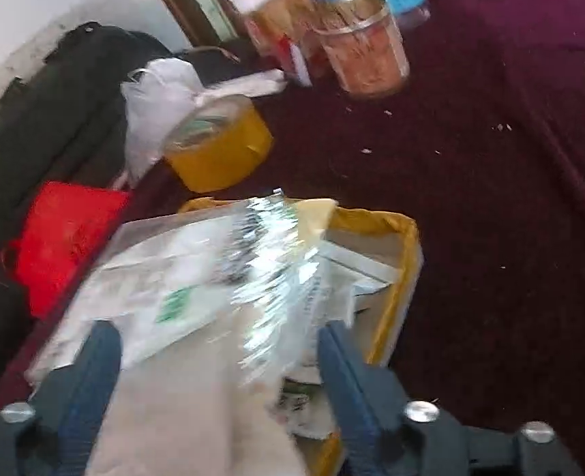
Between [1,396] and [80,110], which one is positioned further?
[80,110]

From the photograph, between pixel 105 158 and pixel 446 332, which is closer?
pixel 446 332

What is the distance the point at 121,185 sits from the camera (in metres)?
1.10

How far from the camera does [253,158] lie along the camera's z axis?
40.7 centimetres

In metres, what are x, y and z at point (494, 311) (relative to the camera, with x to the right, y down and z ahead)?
(0.116, 0.042, 0.216)

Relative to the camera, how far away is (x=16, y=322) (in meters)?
0.89

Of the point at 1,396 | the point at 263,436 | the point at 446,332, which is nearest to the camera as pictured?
the point at 263,436

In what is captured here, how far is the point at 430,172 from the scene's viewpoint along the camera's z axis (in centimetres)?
30.8

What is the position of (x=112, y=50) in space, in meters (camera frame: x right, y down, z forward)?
(-0.613, -0.662, 1.263)

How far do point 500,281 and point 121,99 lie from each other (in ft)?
4.42

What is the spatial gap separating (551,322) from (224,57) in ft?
4.47

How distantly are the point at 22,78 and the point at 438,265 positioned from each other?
4.790 ft

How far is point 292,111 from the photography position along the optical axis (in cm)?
45.6

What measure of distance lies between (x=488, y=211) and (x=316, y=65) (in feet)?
0.95

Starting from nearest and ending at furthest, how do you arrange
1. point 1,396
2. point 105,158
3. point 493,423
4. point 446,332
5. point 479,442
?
point 479,442
point 493,423
point 446,332
point 1,396
point 105,158

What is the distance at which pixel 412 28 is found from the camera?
18.86 inches

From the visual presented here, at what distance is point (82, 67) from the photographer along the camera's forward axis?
3.908ft

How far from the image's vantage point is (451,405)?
0.19 meters

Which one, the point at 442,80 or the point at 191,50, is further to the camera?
the point at 191,50

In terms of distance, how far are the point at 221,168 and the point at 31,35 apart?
1288mm

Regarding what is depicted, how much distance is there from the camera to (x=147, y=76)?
106.2cm

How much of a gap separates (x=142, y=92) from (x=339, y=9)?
75.3cm

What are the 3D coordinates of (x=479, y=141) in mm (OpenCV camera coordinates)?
(152, -73, 305)
